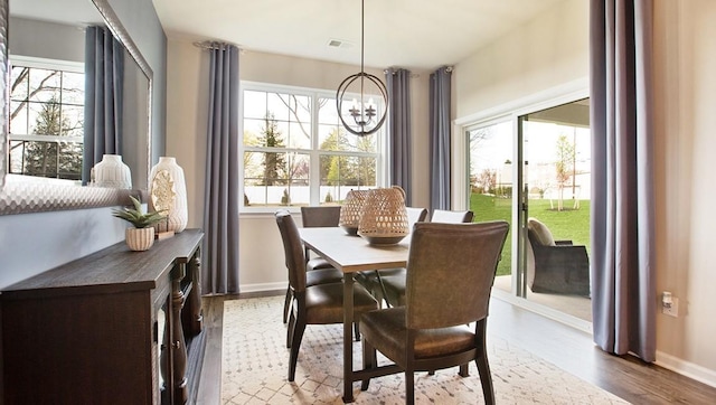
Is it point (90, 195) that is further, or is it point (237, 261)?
point (237, 261)

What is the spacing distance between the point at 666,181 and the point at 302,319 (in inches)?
94.5

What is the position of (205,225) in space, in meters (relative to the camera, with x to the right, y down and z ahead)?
(-1.59, 0.24, 3.69)

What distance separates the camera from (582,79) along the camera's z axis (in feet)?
9.23

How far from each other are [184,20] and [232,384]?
315 centimetres

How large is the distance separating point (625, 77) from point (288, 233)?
2.38 metres

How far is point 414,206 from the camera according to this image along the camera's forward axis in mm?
4613

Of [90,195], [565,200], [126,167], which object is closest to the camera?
[90,195]

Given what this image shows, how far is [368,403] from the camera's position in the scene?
5.99 ft

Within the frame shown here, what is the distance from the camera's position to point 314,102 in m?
4.30

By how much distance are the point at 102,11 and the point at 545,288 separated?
388 cm

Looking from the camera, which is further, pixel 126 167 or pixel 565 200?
pixel 565 200

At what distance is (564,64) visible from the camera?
2996 millimetres

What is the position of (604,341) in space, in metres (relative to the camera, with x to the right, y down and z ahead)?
(1.69, 0.95, 2.43)

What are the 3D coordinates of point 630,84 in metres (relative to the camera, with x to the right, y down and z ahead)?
(1.79, -0.77, 2.33)

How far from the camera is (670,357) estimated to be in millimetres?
2203

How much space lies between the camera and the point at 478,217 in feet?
13.9

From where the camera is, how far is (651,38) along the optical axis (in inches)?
88.4

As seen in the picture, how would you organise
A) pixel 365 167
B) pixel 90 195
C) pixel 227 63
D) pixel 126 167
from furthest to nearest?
pixel 365 167 > pixel 227 63 > pixel 126 167 > pixel 90 195

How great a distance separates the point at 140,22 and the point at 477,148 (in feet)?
11.5

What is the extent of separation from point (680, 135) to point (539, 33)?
1587 millimetres

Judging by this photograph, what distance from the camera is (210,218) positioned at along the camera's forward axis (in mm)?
3721
